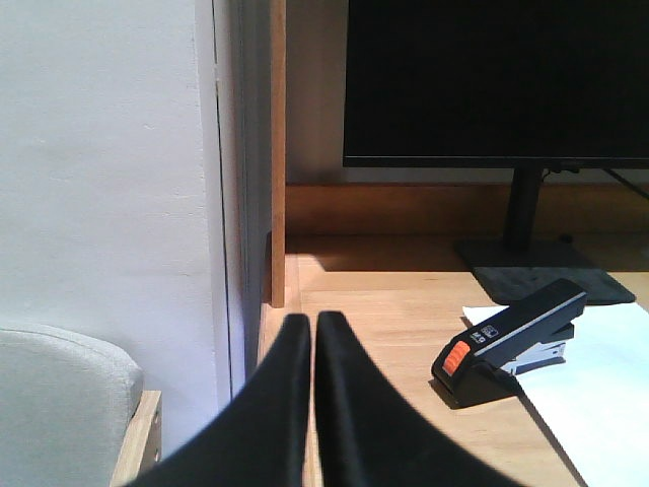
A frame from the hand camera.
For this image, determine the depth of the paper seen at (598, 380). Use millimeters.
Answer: 459 mm, roughly.
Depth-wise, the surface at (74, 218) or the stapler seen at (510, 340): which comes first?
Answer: Going with the stapler seen at (510, 340).
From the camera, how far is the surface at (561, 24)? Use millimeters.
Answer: The camera is 539 mm from the surface at (561, 24).
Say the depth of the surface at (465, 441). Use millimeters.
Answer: Somewhere near 395 mm.
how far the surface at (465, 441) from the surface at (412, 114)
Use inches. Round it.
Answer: My estimate is 13 in.
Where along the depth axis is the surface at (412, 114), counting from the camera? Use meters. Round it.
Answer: I'd estimate 0.56 m.
